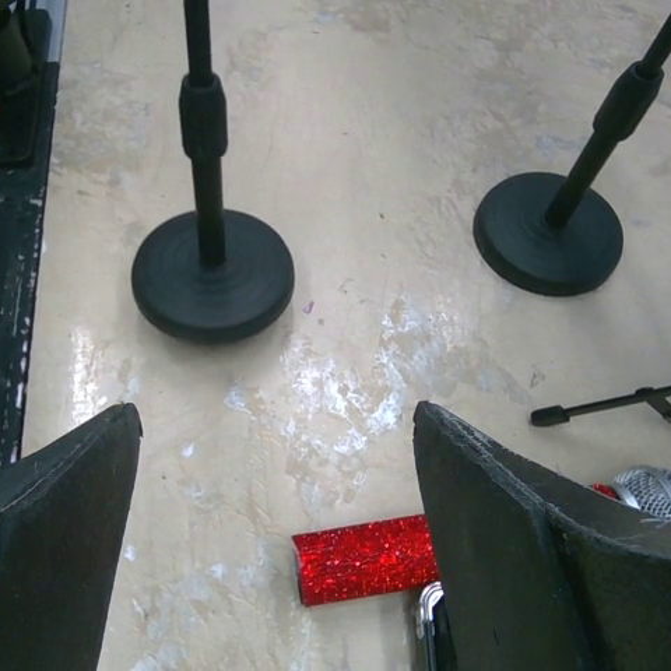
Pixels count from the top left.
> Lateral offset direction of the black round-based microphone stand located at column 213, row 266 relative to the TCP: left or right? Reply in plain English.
Relative to the end effector, the black round-based microphone stand located at column 213, row 266 falls on the left.
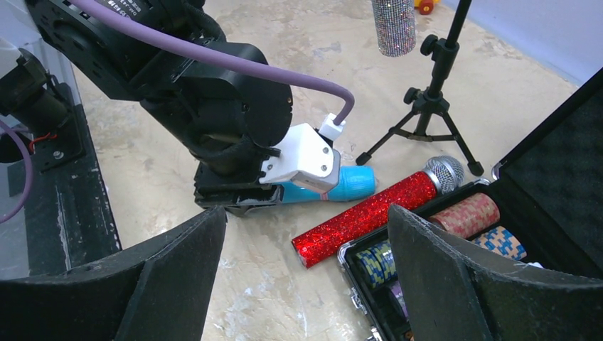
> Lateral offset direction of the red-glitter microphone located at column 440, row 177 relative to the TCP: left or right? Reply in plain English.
Relative to the end effector, the red-glitter microphone located at column 440, row 177 falls on the right.
